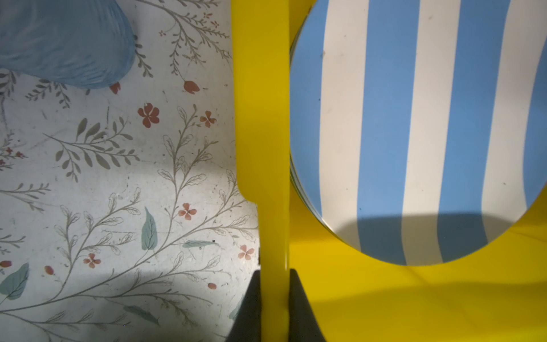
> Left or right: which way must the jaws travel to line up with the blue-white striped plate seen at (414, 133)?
Right.
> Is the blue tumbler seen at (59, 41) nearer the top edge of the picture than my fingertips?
Yes.
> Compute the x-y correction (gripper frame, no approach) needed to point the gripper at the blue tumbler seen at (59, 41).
Left 10.4 cm, up 9.9 cm.
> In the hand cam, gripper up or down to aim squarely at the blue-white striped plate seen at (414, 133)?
Up.
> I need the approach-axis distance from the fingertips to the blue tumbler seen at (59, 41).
5.1 cm.
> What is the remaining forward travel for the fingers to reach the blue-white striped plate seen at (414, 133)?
6.8 cm.
